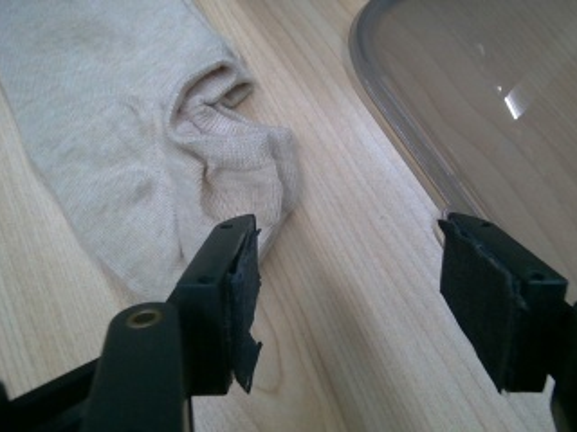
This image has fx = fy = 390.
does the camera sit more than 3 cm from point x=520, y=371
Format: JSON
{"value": true}

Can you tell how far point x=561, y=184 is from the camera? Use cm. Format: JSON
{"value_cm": 15.0}

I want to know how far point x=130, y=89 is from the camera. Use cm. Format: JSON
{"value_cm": 16.8}

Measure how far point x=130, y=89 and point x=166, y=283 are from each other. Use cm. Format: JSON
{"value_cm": 8.4}

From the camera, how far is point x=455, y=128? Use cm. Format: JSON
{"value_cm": 15.8}

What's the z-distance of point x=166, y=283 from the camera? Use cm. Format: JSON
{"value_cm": 14.4}

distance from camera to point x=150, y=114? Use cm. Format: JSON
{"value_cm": 16.4}

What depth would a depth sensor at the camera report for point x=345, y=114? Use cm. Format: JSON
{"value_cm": 16.2}

